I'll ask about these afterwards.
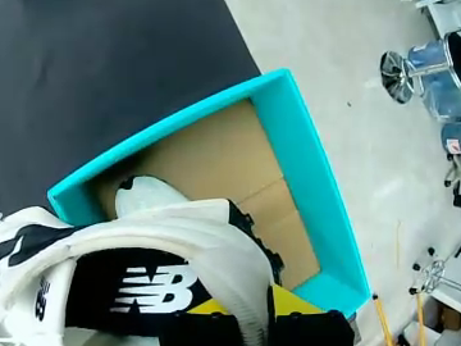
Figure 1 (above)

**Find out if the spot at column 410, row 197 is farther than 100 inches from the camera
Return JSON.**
{"answer": false}

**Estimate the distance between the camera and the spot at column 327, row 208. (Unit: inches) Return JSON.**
{"answer_in": 14.1}

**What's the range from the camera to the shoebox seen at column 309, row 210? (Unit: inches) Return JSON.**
{"answer_in": 16.5}

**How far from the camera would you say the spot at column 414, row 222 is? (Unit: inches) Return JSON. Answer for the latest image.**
{"answer_in": 65.4}

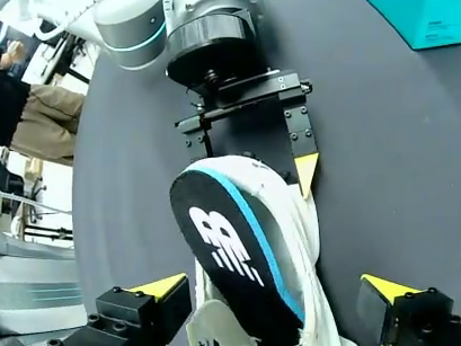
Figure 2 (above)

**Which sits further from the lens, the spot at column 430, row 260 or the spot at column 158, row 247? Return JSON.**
{"answer": "spot at column 158, row 247"}

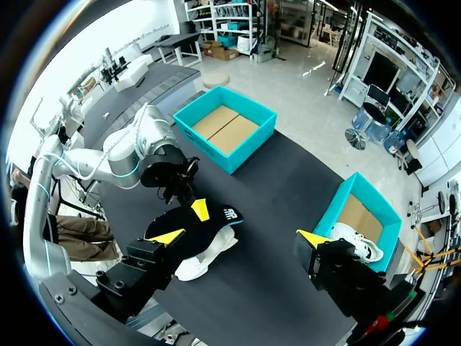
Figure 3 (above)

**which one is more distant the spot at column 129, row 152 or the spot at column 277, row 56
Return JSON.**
{"answer": "spot at column 277, row 56"}

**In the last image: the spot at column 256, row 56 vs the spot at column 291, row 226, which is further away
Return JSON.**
{"answer": "spot at column 256, row 56"}

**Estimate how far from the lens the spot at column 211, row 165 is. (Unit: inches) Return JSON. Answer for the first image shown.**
{"answer_in": 16.2}

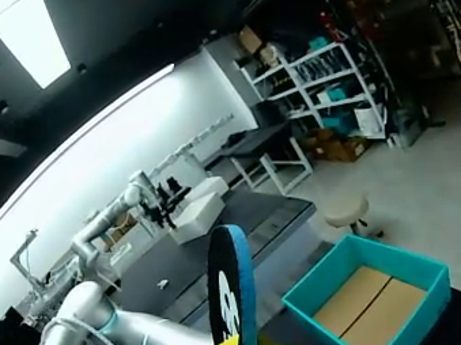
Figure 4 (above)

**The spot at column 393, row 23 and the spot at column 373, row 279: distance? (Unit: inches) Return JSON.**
{"answer_in": 213.6}

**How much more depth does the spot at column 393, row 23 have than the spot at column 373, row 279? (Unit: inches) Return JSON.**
{"answer_in": 137.6}

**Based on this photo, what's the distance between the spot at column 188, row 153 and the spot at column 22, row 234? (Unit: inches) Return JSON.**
{"answer_in": 124.9}

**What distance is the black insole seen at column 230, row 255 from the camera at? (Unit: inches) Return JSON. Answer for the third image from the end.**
{"answer_in": 4.9}

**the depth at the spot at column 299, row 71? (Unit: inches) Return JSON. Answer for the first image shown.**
{"answer_in": 51.9}

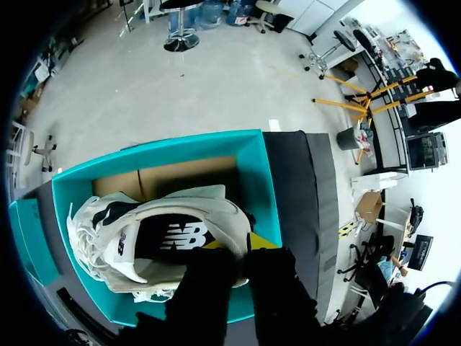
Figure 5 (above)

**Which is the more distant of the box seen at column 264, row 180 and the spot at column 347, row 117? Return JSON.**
{"answer": "spot at column 347, row 117"}

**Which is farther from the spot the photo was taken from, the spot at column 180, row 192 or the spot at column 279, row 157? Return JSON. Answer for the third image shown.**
{"answer": "spot at column 279, row 157"}

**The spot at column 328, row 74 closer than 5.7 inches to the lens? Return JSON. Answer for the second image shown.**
{"answer": false}

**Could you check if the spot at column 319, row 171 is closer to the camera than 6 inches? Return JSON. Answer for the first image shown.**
{"answer": false}

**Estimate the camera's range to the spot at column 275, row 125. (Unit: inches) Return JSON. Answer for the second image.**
{"answer_in": 9.9}

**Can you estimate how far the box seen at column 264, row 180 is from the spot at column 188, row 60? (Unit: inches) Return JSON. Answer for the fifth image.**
{"answer_in": 58.4}

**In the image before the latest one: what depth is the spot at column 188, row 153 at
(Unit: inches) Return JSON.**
{"answer_in": 159.9}

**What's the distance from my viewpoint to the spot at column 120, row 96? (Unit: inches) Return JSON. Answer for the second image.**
{"answer_in": 17.1}

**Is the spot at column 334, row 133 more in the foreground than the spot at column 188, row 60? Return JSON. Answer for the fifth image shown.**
{"answer": false}

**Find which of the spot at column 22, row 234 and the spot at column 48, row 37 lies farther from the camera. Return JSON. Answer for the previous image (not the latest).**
{"answer": "spot at column 22, row 234"}

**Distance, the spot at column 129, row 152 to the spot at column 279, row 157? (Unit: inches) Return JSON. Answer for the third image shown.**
{"answer_in": 22.7}

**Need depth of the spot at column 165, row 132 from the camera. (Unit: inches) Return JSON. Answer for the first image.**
{"answer_in": 12.3}

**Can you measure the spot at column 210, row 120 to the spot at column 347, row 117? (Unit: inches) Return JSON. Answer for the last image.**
{"answer_in": 69.3}

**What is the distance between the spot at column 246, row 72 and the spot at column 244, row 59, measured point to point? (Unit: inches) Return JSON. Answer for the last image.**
{"answer_in": 7.7}

